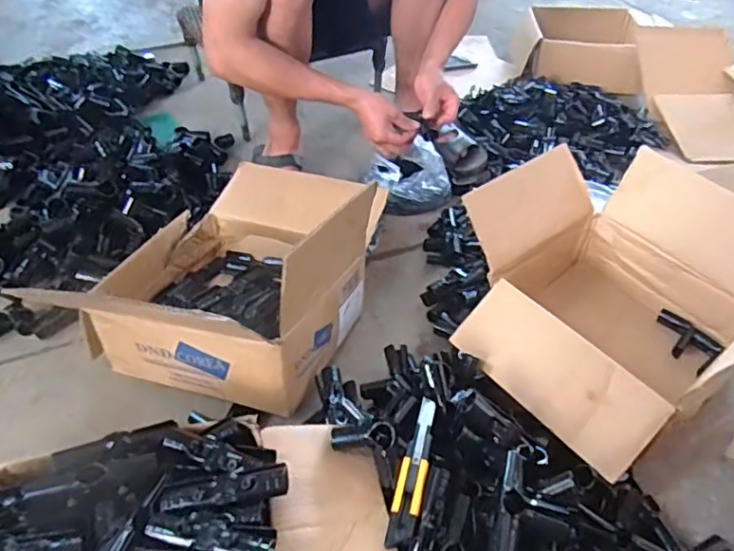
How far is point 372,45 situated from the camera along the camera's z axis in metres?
1.513

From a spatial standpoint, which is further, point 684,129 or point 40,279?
point 684,129

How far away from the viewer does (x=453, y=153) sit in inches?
56.94

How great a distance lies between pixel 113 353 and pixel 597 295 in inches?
33.05

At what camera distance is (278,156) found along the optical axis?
1349 mm

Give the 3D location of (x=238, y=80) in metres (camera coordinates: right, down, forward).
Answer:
(-0.224, -0.347, 1.066)

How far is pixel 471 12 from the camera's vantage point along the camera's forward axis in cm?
128.8

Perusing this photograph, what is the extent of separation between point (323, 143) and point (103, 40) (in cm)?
87.1

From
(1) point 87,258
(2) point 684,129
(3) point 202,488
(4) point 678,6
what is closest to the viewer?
(3) point 202,488

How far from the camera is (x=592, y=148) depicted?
1.457 m

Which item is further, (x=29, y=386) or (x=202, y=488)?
(x=29, y=386)

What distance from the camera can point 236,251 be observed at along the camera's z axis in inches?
45.70

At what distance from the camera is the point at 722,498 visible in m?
0.824

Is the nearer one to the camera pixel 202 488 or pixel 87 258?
pixel 202 488

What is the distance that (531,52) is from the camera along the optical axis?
1718 mm

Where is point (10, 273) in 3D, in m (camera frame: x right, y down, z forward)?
(-0.615, -0.005, 1.092)

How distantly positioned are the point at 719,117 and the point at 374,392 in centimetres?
132.7

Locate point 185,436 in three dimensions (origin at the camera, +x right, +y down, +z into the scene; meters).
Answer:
(-0.211, 0.189, 0.725)

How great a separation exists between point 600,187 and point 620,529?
0.684 meters

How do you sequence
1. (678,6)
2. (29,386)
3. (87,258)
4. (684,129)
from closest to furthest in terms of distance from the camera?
1. (29,386)
2. (87,258)
3. (684,129)
4. (678,6)

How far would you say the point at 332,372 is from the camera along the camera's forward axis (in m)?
0.904

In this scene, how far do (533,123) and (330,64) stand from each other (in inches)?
24.10

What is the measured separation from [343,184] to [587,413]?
57.6cm
